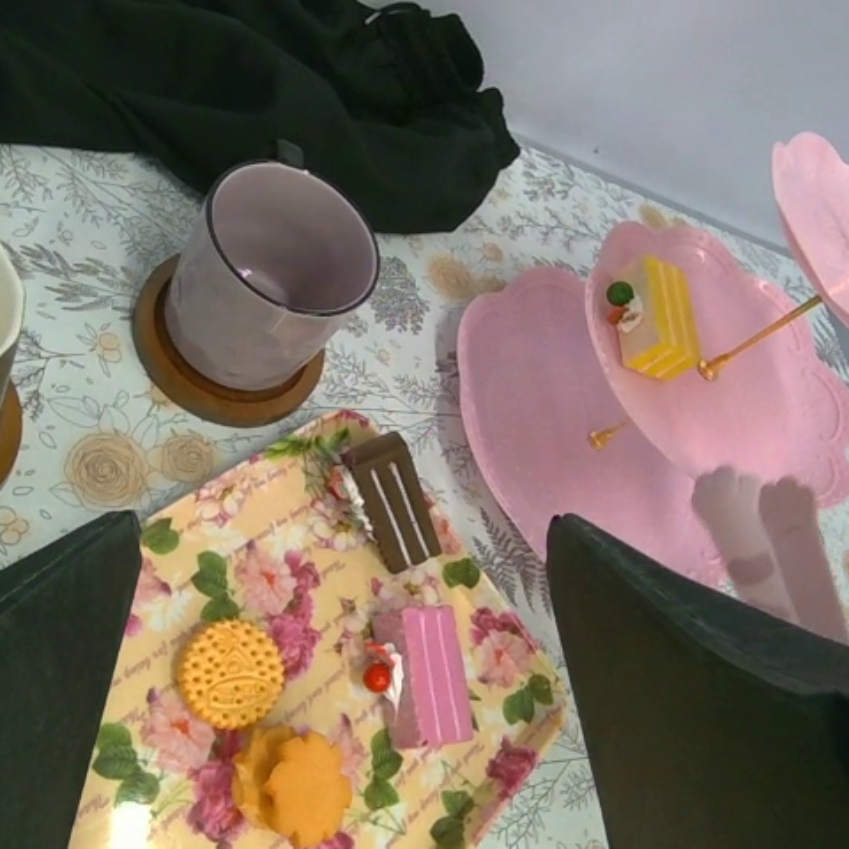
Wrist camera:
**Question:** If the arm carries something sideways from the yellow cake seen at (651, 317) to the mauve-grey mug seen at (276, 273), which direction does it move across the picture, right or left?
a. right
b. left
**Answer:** b. left

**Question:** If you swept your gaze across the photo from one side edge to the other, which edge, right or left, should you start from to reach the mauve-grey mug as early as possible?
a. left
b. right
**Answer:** a. left

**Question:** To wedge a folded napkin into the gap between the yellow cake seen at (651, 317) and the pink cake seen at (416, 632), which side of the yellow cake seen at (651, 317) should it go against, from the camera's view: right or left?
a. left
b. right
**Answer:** a. left

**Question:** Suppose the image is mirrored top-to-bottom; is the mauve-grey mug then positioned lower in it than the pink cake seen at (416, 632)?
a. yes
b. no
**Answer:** a. yes

